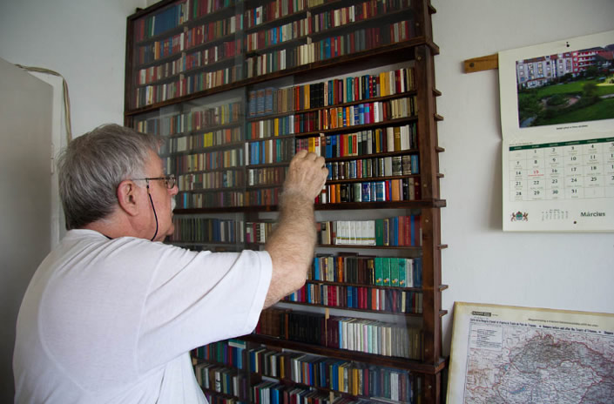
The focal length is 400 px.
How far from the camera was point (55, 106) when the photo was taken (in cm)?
249

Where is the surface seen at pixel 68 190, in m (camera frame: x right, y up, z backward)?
(-0.70, 0.03, -1.16)

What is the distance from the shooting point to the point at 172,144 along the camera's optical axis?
2.89 m

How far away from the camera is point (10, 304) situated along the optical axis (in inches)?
78.8

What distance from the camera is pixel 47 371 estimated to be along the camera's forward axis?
954 mm

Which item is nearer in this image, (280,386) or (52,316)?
(52,316)

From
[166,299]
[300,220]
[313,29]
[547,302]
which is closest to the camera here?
[166,299]

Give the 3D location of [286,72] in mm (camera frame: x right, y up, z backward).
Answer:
(-119, 766, -2354)

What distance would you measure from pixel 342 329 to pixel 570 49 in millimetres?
1741

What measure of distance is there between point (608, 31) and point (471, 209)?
0.95m

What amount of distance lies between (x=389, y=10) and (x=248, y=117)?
3.37 ft

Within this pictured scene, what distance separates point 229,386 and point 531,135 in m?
2.27

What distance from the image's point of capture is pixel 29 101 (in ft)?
7.06

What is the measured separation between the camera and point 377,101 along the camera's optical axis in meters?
2.12

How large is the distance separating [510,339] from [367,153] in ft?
3.69

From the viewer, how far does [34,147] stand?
2176 millimetres

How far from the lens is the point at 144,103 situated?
10.1 ft

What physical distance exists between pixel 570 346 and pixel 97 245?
6.16 feet

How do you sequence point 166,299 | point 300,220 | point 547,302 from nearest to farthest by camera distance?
point 166,299
point 300,220
point 547,302

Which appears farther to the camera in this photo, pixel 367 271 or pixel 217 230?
pixel 217 230

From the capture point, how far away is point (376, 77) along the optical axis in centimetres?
212

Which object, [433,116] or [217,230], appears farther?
[217,230]

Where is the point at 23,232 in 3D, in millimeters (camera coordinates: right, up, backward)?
(-1486, -157, -2078)
